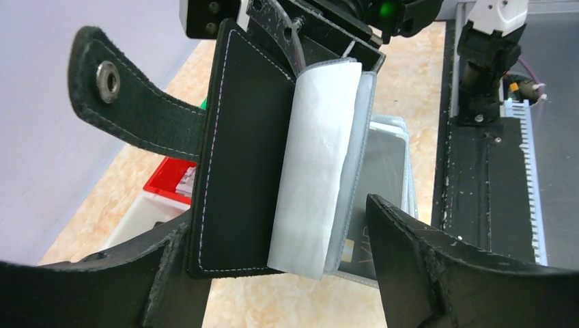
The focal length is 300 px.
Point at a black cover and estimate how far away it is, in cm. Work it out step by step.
Location: (252, 85)
Endpoints: (231, 276), (253, 41)
Size in the image = √((253 − 231)² + (276 − 41)²) = 236 px
Physical size ≈ 9.2 cm
Distance from the camera = focal length × physical size / size in the image = 300 × 9.2 / 236 = 11.7 cm
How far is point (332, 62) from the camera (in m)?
0.128
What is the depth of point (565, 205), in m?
0.426
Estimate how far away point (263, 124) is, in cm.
12.6
